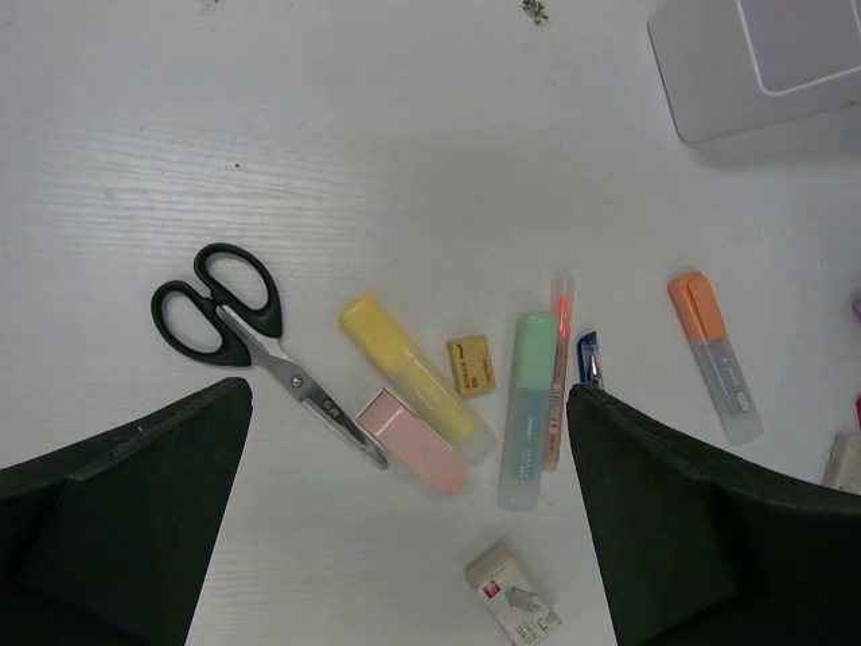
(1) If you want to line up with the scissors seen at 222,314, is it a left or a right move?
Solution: Left, that's it.
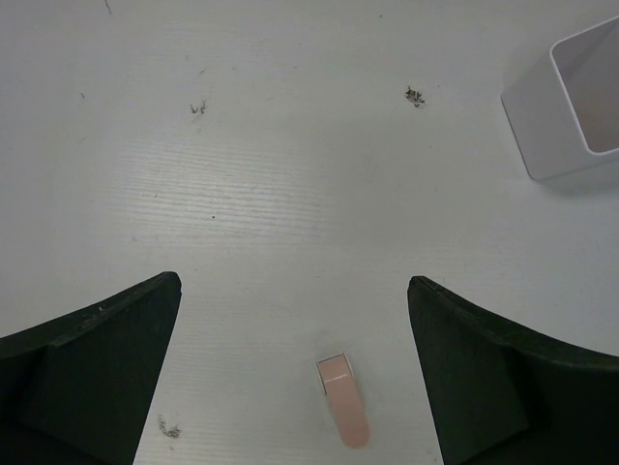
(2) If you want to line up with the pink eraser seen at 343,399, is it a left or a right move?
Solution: Right, that's it.
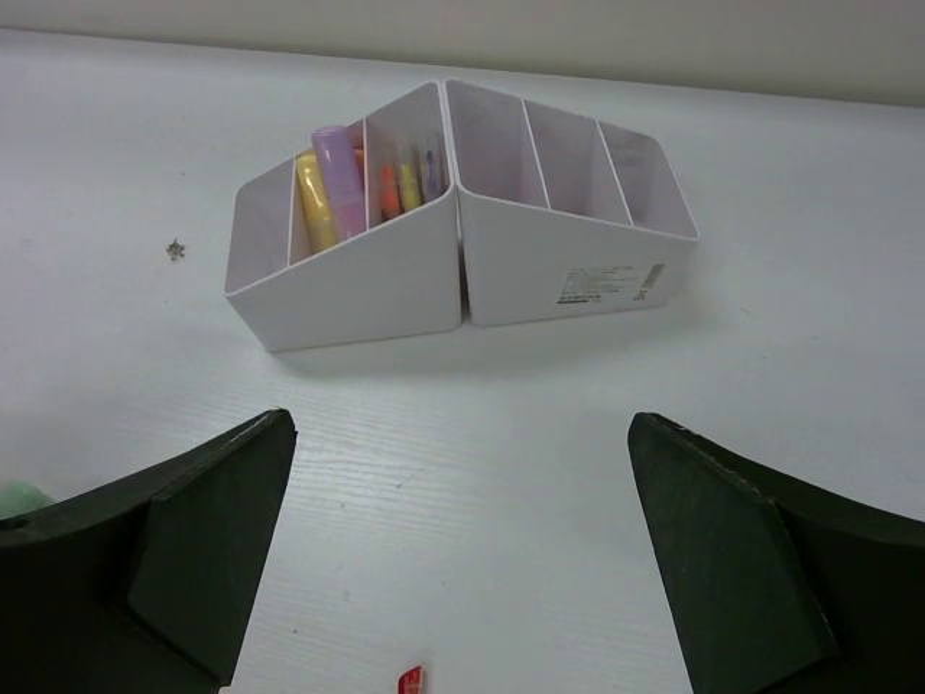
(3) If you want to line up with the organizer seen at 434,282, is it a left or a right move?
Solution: Left, that's it.
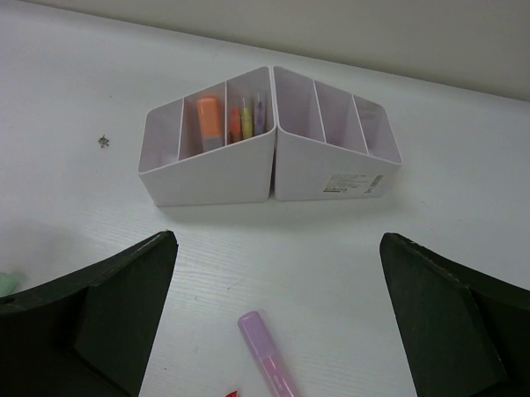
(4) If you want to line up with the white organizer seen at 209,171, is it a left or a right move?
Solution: Left, that's it.
